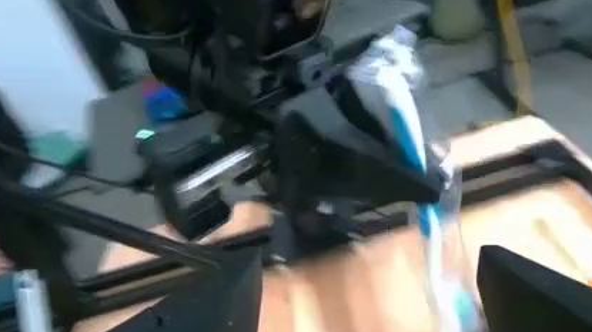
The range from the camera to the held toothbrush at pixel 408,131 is 21.0 cm.
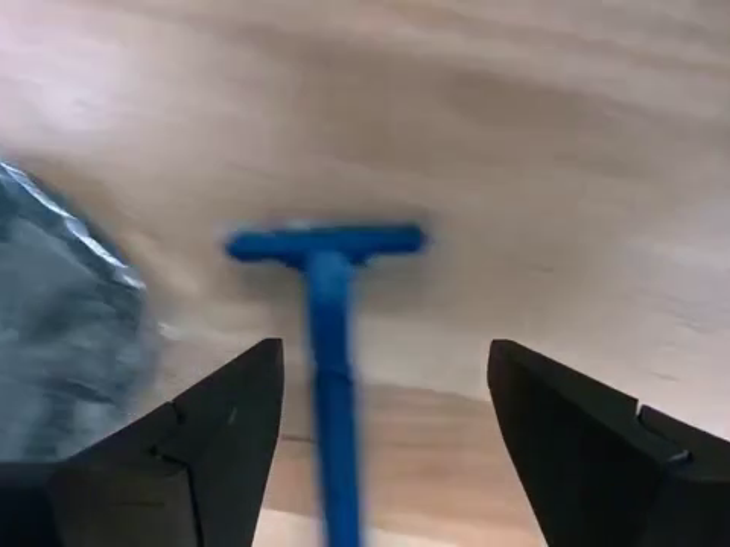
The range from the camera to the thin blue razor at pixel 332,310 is 10.6 cm.
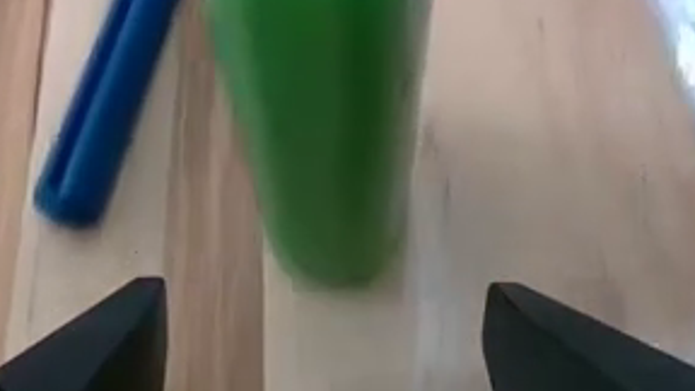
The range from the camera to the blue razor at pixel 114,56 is 14.9 cm.
